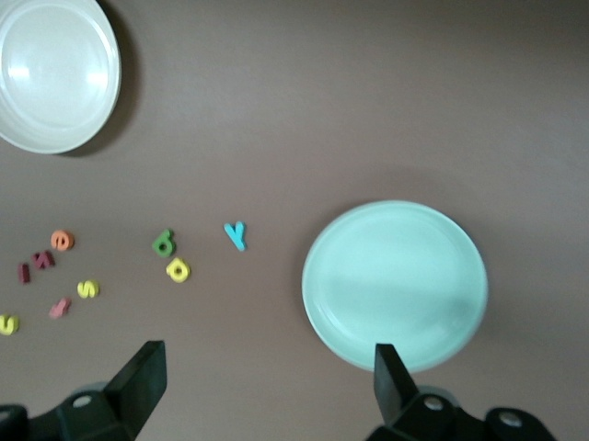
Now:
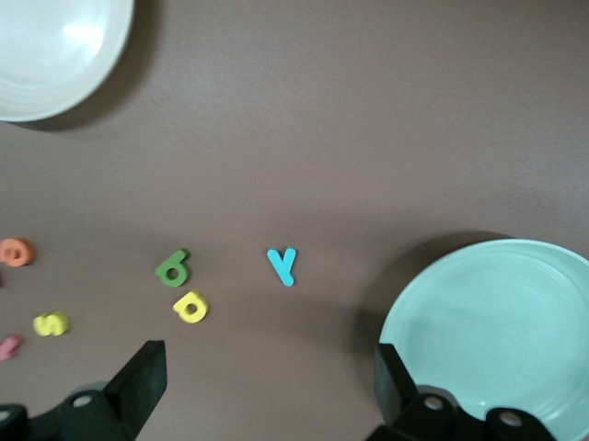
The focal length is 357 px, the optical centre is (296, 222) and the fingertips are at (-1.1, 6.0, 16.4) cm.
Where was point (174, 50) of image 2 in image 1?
[152, 95]
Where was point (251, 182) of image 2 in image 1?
[210, 178]
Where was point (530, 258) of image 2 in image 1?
[407, 216]
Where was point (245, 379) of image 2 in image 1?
[218, 320]
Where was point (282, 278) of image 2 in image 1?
[236, 245]
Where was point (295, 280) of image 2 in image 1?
[246, 246]
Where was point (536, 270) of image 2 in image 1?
[413, 224]
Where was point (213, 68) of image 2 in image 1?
[180, 103]
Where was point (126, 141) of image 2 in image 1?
[126, 159]
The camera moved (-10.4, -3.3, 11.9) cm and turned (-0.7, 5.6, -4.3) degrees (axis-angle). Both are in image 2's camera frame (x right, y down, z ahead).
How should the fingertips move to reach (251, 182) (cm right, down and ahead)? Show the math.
Same point in image 1: (210, 178)
Lens distortion: small
Corrected for the turn = (210, 178) rotated by (0.7, -5.6, 4.3) degrees = (176, 164)
Parallax in x = 176 - 251 = -75 px
Pixels from centre = 176 - 296 = -120 px
Depth = (focal length · move right - pixels from centre · move ahead) / parallax = (357 · (-10.4) - (-120) · 11.9) / (-75) = (-3712.8 - (-1428)) / (-75) = -2284.8 / (-75) = 30.5 cm
Right of the camera = (x - centre x) · depth / focal length = (251 - 296) · 30.5 / 357 = -3.8 cm
Down from the camera = (y - centre y) · depth / focal length = (182 - 222) · 30.5 / 357 = -3.4 cm
From the fingertips = (right, down, depth) - fingertips = (-3.8, -3.4, 30.5) - (-1.1, 6.0, 16.4) = (-2.7, -9.4, 14.1) cm
Is that point where the fingertips would close? no
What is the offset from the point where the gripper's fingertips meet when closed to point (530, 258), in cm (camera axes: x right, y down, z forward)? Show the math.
Same point in image 1: (407, 216)
Lens distortion: small
Corrected for the turn = (407, 216) rotated by (0.7, -5.6, 4.3) degrees = (370, 219)
Parallax in x = 370 - 530 = -160 px
Pixels from centre = 370 - 296 = 74 px
Depth = (focal length · move right - pixels from centre · move ahead) / parallax = (357 · (-10.4) - 74 · 11.9) / (-160) = (-3712.8 - 880.6) / (-160) = -4593.4 / (-160) = 28.7 cm
Right of the camera ≈ 19.0 cm
Down from the camera ≈ 3.0 cm
From the fingertips = (right, down, depth) - fingertips = (19.0, 3.0, 28.7) - (-1.1, 6.0, 16.4) = (20.1, -3.0, 12.3) cm
Is that point where the fingertips would close? no
